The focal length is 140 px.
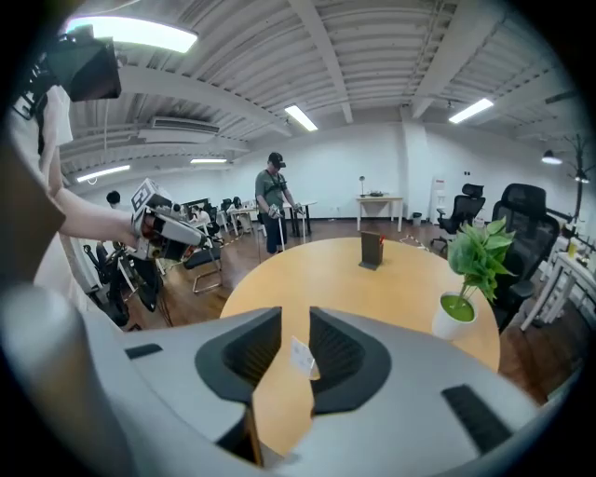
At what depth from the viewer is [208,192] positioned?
507.3 cm

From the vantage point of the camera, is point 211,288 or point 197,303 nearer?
point 197,303

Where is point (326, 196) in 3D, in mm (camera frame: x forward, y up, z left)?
(4031, 1226, -892)

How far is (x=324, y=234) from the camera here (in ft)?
10.57

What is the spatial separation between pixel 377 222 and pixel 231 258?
3702mm

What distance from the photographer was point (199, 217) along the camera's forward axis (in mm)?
3041

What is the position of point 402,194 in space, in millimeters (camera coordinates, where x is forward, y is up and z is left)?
(3100, 1137, -2812)

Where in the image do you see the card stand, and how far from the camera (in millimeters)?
(301, 356), 244 millimeters

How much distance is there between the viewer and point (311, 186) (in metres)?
4.10

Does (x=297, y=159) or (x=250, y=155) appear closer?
(x=297, y=159)

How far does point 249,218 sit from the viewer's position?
4354mm

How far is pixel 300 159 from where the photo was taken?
390.8 cm

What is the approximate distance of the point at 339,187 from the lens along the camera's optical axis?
3.78 meters

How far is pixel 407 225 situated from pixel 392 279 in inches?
133.71

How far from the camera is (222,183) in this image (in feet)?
18.27

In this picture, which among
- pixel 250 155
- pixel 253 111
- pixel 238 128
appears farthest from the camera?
pixel 250 155

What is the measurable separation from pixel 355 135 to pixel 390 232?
8.642 ft

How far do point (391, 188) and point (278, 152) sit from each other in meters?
3.51
